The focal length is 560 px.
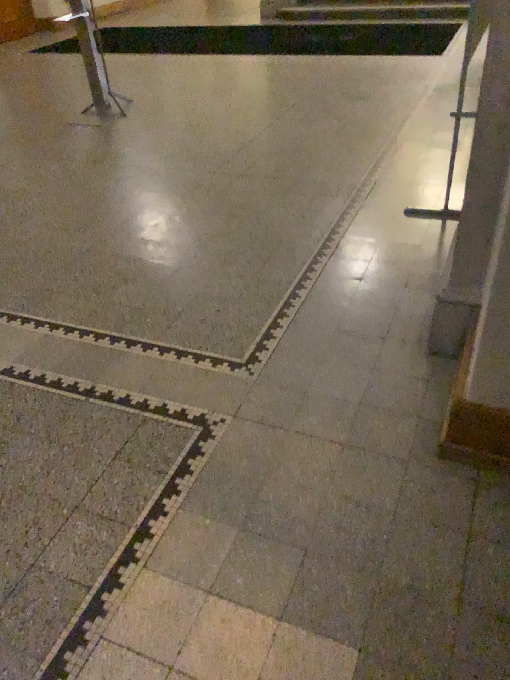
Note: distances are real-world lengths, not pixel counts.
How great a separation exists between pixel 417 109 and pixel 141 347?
3.54m

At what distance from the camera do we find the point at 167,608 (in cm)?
143

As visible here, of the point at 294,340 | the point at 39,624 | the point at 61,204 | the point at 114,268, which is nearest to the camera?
the point at 39,624

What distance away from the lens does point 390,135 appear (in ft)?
13.9

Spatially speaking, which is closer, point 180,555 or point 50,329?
point 180,555

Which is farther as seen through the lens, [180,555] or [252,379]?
[252,379]

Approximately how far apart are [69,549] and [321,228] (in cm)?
211

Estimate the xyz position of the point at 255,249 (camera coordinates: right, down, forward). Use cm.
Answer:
(1, -44, 295)

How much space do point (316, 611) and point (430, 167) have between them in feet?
9.94

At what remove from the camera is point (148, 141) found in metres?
4.62

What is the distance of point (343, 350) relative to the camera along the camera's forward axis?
2223 mm

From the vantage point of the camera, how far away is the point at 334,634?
4.42 feet

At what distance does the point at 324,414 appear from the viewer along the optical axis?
6.41 ft

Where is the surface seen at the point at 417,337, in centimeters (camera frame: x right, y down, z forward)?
(65, 2, 225)

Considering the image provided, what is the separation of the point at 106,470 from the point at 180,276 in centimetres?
120

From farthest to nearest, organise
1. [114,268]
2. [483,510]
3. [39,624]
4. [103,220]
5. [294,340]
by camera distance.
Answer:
[103,220], [114,268], [294,340], [483,510], [39,624]

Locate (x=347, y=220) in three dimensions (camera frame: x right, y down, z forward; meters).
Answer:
(0.53, -0.63, 3.15)

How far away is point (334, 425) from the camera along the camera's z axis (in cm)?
191

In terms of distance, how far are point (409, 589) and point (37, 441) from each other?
4.26 feet

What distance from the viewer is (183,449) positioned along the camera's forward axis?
1.87 m

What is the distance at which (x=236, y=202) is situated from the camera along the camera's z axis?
11.4 feet

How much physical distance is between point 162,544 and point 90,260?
182 centimetres
